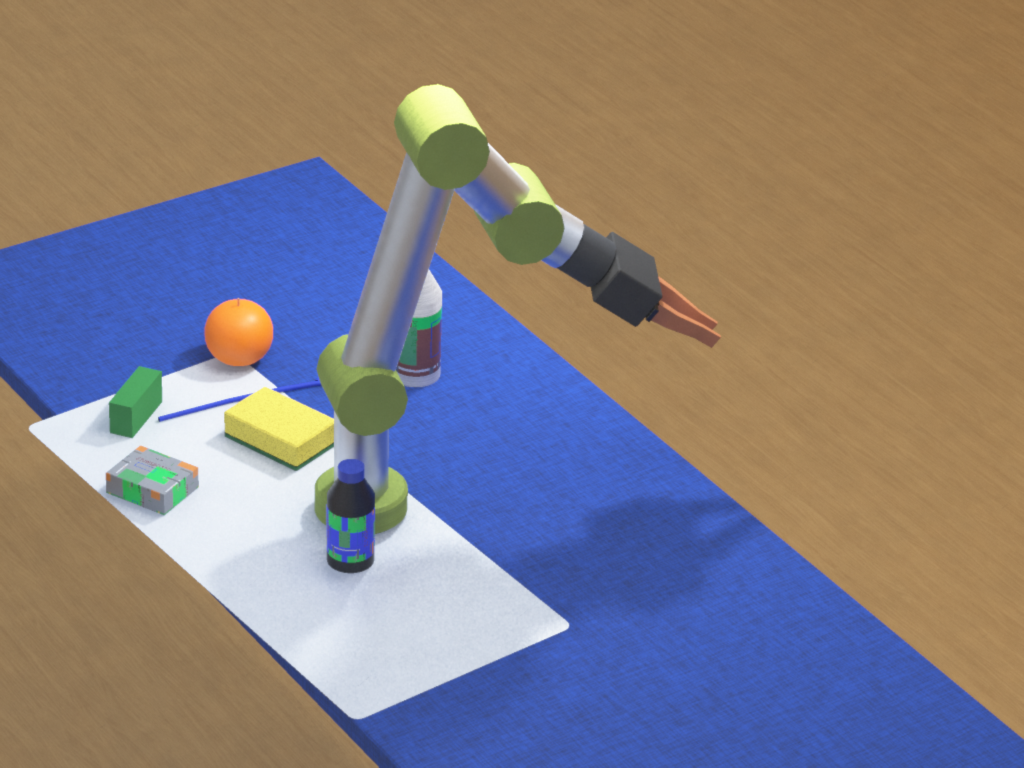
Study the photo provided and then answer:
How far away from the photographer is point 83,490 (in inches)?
221.92

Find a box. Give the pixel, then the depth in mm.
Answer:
(152, 480), 4125 mm

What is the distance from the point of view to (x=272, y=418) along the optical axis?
4.23 meters

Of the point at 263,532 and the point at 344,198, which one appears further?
the point at 344,198

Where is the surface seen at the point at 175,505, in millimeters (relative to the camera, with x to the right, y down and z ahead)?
(-387, 140, 4133)

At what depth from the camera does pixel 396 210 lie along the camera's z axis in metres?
3.92

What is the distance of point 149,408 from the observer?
14.042ft

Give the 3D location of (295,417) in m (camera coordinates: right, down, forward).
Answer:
(-0.255, 0.039, 4.232)

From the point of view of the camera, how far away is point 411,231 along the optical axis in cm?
392.1

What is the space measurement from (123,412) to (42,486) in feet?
4.73

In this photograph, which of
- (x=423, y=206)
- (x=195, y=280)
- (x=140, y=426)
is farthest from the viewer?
(x=195, y=280)

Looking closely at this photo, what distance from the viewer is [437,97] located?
3.89 m

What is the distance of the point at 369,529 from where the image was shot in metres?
4.02

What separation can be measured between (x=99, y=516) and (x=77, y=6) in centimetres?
173.1

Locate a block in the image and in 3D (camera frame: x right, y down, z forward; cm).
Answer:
(135,402), at (-44.4, 2.2, 423.4)

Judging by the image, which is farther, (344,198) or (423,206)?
(344,198)

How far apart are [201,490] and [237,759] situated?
101.5 cm

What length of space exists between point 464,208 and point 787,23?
3.207 ft

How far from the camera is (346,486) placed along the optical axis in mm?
3986
